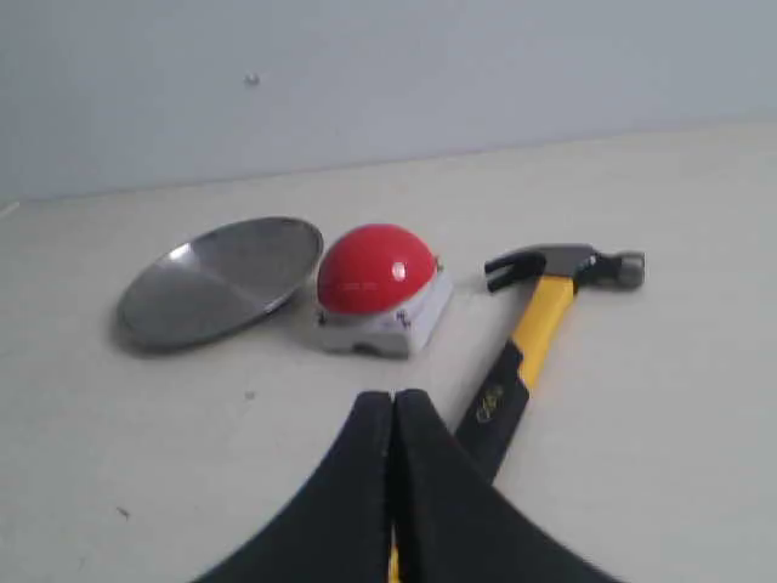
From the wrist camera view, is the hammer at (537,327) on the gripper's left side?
no

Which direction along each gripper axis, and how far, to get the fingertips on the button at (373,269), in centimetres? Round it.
1 cm to the left, 8 cm down and 30 cm forward

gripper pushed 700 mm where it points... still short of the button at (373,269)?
no

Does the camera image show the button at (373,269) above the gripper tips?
yes

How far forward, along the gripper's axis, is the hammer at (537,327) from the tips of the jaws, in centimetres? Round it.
approx. 25 cm

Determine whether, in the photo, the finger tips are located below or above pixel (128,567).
above

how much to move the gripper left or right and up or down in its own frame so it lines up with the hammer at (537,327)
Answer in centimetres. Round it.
10 cm to the right and 10 cm down

